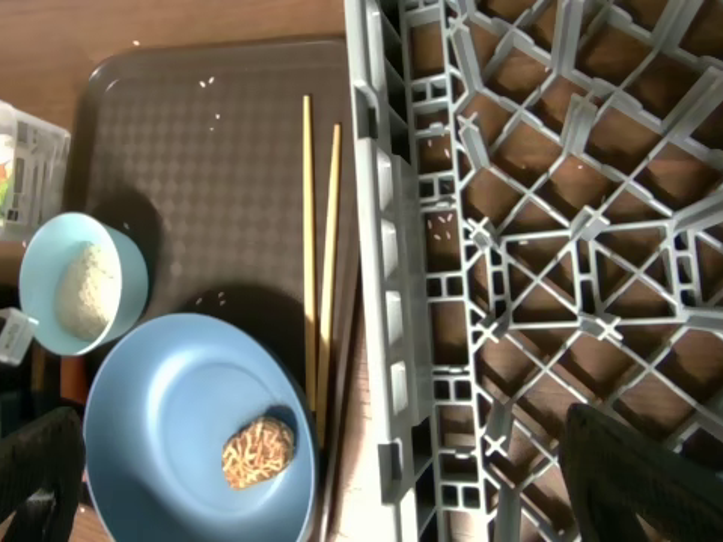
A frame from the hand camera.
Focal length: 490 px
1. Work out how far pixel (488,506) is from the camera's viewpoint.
It's roughly 0.313 meters from the lens.
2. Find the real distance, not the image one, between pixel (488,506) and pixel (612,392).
Somewhere around 0.103 meters.
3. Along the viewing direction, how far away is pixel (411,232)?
It's about 0.314 meters away.
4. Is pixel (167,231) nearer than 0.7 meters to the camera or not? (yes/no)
Yes
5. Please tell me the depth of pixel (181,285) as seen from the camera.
Roughly 0.408 meters.
